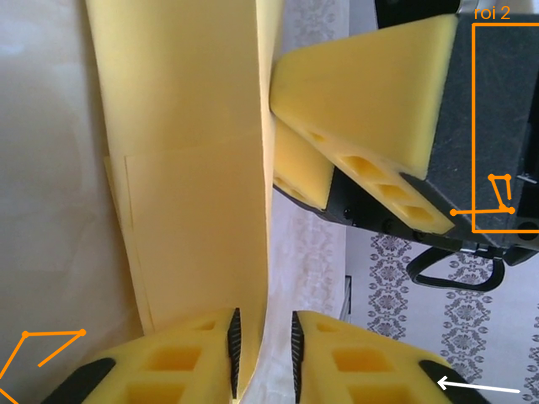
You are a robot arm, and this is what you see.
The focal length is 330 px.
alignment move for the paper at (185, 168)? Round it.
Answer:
Left: 0.02 metres, up: 0.05 metres.
